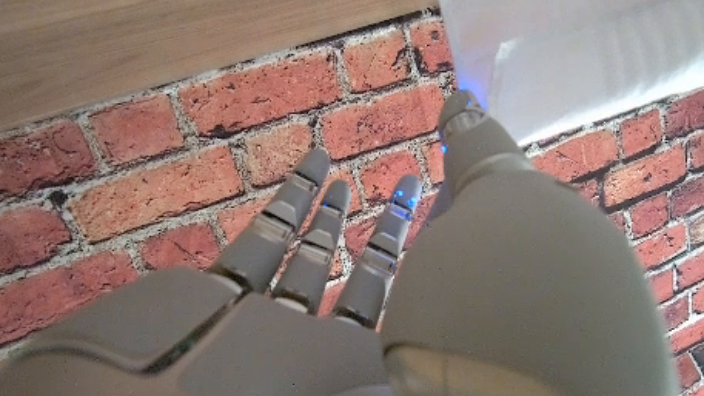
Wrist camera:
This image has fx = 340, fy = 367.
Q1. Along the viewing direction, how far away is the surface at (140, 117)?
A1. Roughly 42.9 centimetres.

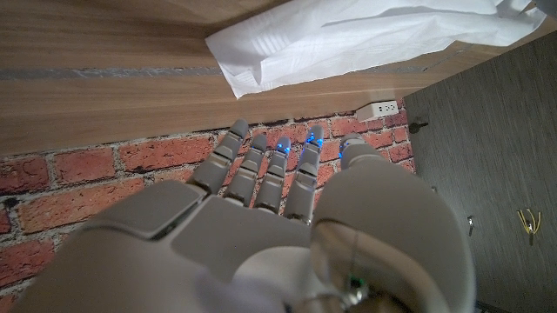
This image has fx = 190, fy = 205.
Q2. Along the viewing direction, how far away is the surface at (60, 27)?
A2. Roughly 14.4 centimetres.

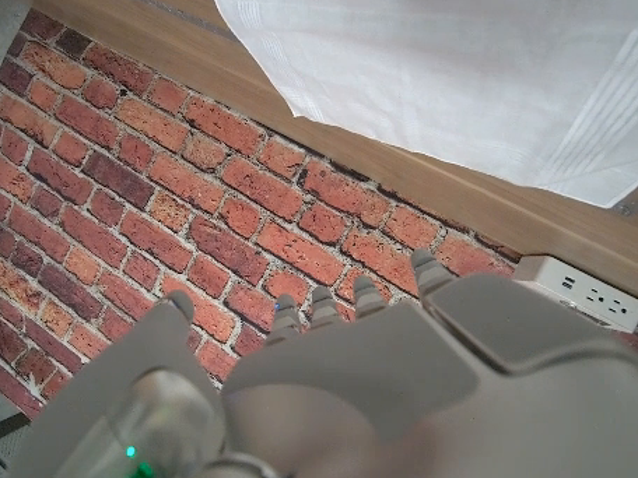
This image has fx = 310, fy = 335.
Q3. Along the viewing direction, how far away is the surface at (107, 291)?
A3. Roughly 65.5 centimetres.

